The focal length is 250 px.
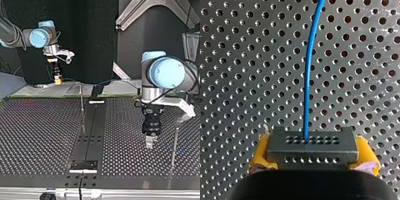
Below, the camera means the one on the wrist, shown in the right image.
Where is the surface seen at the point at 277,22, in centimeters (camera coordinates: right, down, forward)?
(-2.8, -9.5, 31.4)

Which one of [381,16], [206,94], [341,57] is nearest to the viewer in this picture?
[381,16]

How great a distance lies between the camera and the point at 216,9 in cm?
32.3

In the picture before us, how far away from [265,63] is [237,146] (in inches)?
5.33

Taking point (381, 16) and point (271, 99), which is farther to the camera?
point (271, 99)

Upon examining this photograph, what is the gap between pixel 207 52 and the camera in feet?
1.125

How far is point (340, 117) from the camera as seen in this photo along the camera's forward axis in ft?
1.109

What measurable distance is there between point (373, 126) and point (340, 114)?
47 mm

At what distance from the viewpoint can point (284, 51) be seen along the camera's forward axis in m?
0.328

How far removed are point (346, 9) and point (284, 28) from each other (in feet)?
0.255

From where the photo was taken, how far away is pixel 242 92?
35.2cm

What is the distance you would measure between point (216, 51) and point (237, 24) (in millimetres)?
46

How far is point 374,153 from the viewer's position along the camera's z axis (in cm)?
34.6

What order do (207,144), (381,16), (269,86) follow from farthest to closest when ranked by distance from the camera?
(207,144) > (269,86) > (381,16)

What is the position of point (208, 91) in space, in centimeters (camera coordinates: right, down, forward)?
(-12.9, -1.2, 36.1)

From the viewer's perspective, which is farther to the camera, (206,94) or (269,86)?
(206,94)

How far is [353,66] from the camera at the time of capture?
0.314 meters

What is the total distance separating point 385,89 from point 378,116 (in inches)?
1.46

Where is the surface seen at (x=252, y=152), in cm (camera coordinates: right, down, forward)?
(-7.2, 7.9, 38.1)

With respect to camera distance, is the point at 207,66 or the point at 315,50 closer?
the point at 315,50

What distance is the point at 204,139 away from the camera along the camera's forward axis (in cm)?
39.0

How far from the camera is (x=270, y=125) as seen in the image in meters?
0.361
